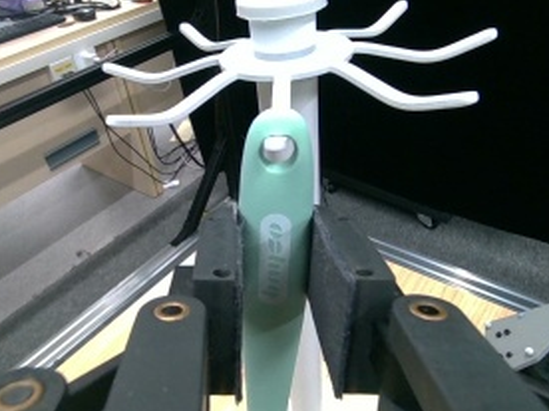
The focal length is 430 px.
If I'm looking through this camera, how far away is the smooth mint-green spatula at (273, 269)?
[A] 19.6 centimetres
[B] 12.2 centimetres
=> B
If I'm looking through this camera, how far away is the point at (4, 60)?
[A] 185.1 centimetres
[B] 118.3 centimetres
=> B
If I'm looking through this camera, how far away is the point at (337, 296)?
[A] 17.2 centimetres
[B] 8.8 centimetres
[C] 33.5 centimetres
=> B
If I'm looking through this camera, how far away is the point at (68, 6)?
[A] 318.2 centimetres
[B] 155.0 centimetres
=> B
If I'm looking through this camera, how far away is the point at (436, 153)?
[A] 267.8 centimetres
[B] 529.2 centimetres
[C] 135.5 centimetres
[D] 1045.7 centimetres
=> C
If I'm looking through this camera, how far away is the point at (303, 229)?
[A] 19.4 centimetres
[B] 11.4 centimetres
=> B
